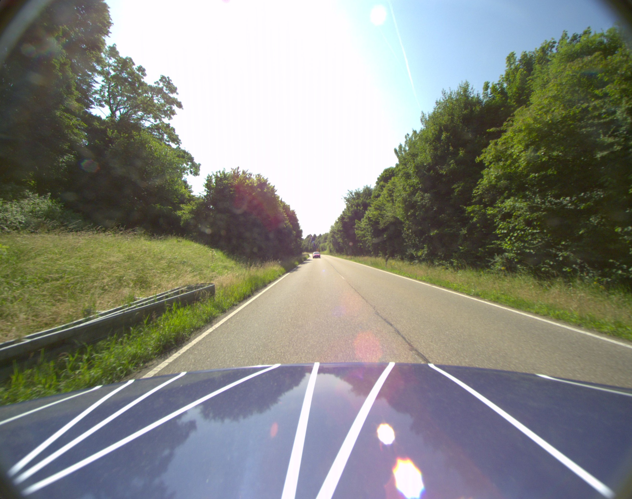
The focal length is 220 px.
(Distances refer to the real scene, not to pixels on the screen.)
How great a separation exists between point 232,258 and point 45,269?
40.2 ft

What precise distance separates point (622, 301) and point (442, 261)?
837 cm

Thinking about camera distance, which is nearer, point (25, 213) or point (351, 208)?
point (25, 213)

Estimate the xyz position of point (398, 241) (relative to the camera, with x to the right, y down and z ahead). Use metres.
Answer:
(7.48, -0.93, 20.43)

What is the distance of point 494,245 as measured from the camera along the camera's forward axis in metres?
9.18

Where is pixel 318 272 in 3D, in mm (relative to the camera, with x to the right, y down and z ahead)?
(103, 1555, 16829)

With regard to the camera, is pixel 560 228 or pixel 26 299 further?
pixel 560 228

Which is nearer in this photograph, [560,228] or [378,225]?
[560,228]

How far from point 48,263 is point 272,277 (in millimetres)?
8030

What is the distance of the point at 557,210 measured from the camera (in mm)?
6379

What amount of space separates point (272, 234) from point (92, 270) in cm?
2277

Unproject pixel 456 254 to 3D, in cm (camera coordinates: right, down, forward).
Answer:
(749, 15, 1192)

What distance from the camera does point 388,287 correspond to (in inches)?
370

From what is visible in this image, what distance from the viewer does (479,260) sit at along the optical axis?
34.3 feet

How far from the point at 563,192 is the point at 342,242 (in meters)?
51.2

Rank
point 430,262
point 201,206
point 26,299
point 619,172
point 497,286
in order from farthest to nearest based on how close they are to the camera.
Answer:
1. point 201,206
2. point 430,262
3. point 497,286
4. point 619,172
5. point 26,299

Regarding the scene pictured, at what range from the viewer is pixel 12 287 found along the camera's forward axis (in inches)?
193

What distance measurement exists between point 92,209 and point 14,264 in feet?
62.7

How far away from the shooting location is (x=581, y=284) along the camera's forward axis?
20.4 feet

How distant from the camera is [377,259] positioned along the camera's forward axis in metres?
23.1

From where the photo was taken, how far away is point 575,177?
19.9 ft

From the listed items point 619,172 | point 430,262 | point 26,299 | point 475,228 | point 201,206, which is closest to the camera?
point 26,299

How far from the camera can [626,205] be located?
4.99 metres
